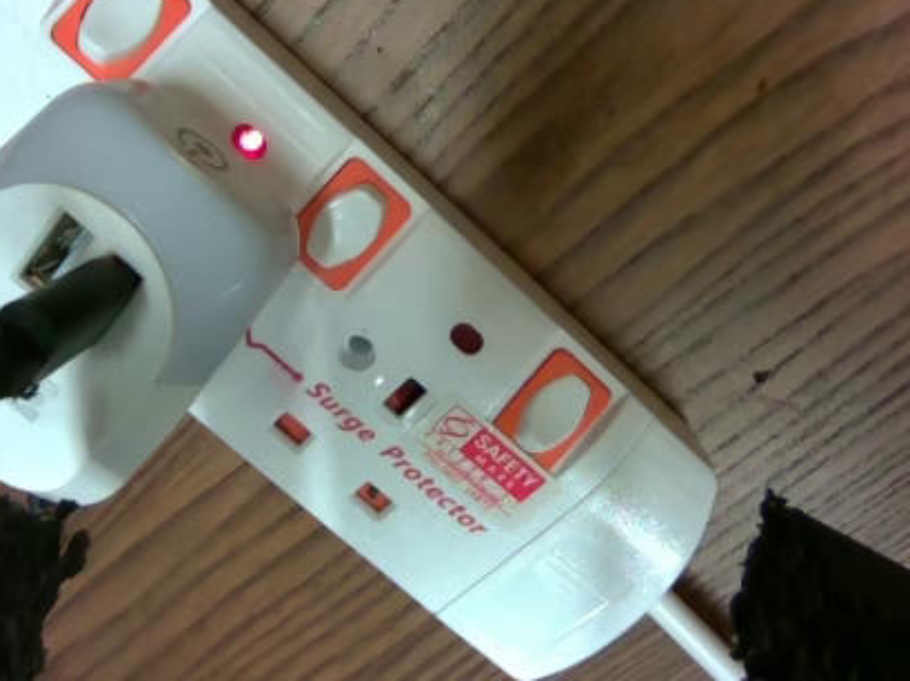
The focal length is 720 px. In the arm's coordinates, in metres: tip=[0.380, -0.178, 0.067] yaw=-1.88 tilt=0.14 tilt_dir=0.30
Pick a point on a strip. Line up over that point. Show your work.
Strip: at (436, 435)
Going straight down, the gripper lands at: (426, 386)
Error right in the picture ≈ 0.002 m
Error up in the picture ≈ -0.010 m
Picture right, in the arm's axes = (cos(yaw), sin(yaw)) = (cos(-1.88), sin(-1.88)) = (-0.304, -0.953)
Picture up, in the arm's axes = (-sin(yaw), cos(yaw)) = (0.953, -0.304)
Move = error right * picture right + error up * picture up = 0.002 * (-0.304, -0.953) + (-0.010) * (0.953, -0.304) = (-0.010, 0.001) m
Target = tip + move = (0.380, -0.178) + (-0.010, 0.001) = (0.370, -0.177) m
Distance to move = sqrt((-0.010)^2 + 0.001^2) = 0.010 m
Already lined up (within 0.02 m)? 0.010 < 0.02, so yes
